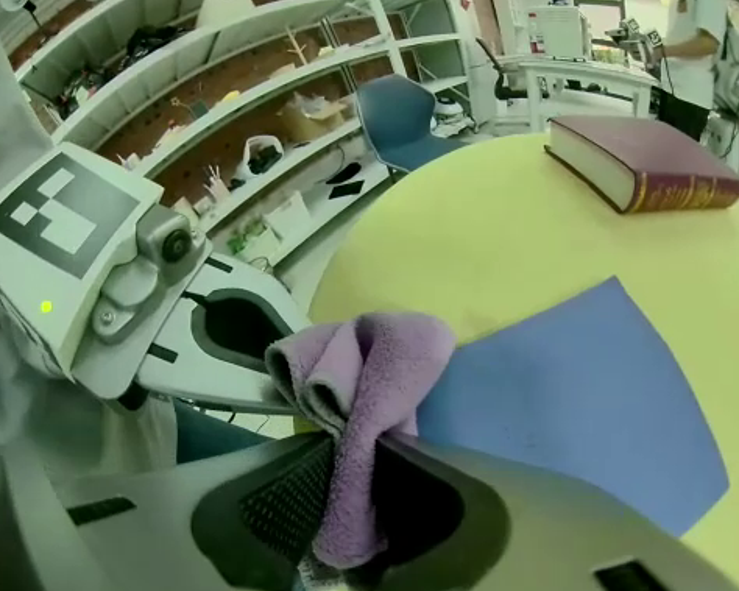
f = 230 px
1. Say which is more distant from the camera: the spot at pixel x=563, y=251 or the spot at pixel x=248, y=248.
The spot at pixel x=248, y=248
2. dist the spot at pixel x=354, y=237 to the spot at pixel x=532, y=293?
179mm
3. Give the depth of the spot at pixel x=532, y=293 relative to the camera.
145mm
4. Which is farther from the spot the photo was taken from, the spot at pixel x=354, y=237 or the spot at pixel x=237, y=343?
The spot at pixel x=354, y=237
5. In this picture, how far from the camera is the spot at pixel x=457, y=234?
205mm
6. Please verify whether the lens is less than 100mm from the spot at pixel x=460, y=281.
No
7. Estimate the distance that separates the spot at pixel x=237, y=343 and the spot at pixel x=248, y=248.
1416mm
